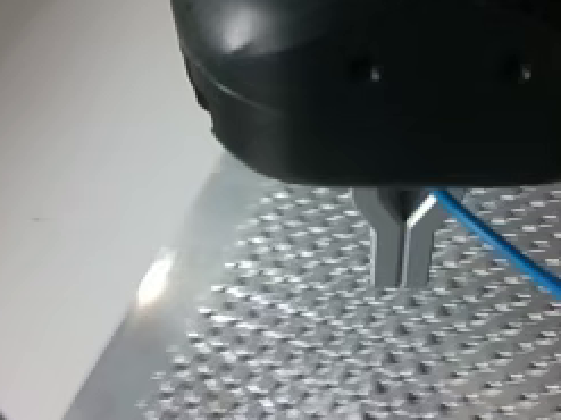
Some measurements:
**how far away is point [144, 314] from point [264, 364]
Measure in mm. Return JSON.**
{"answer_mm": 101}

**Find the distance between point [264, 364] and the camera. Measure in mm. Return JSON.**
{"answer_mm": 432}

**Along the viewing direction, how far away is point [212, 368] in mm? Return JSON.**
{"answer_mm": 442}

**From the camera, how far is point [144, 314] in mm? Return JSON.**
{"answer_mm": 484}

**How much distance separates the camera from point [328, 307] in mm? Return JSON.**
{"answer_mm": 441}

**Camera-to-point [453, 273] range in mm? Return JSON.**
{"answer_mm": 427}

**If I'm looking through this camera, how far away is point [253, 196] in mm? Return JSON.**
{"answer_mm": 516}

